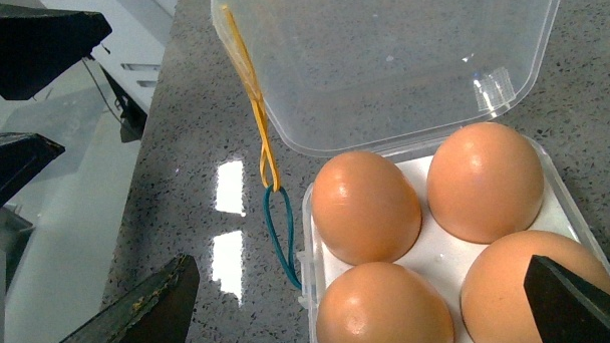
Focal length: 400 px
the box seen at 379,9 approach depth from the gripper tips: 6.8 cm
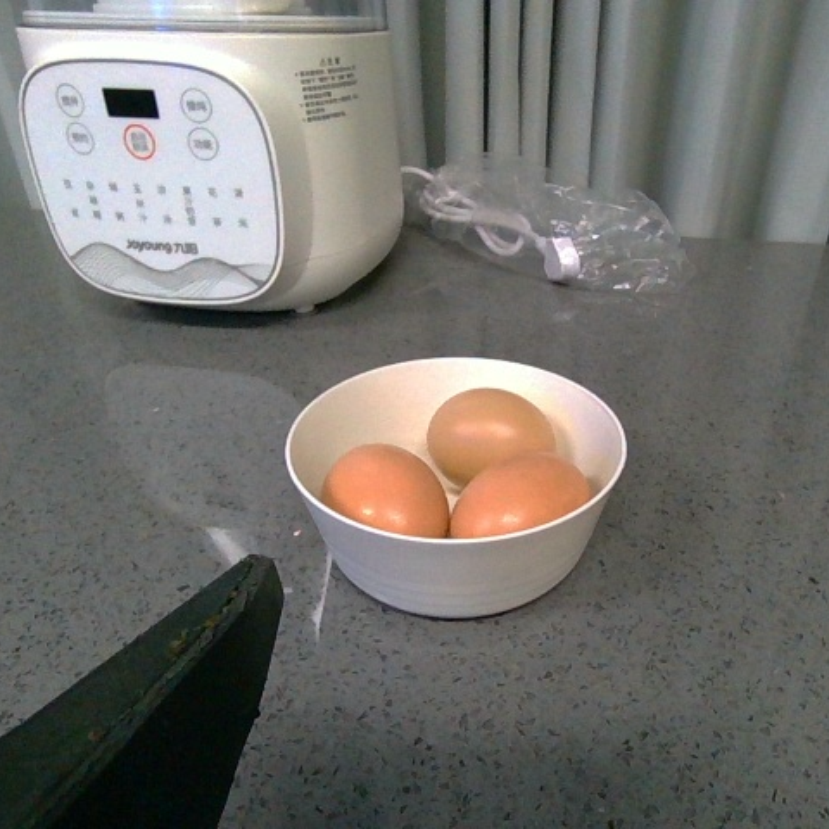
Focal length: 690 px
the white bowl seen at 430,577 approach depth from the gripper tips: 8.1 cm
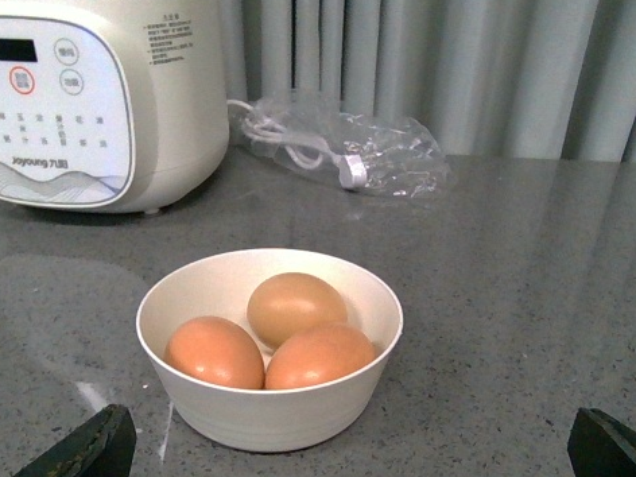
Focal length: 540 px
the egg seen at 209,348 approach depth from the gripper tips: 11.1 cm
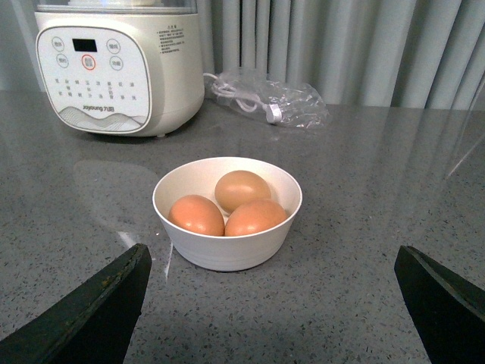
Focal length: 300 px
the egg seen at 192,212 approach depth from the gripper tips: 11.1 cm
